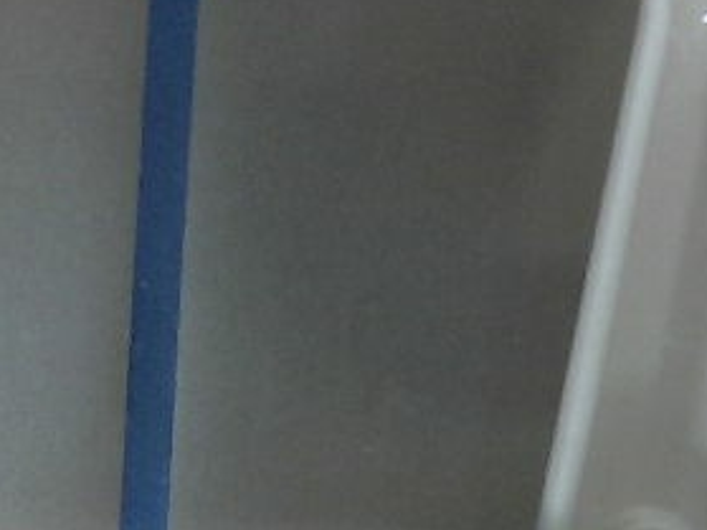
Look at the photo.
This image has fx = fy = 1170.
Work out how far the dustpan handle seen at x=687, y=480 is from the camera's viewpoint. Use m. Estimated at 0.192 metres.
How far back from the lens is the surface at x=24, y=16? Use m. It's about 0.249 metres away.
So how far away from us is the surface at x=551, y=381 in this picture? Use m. The depth is 0.220 metres.
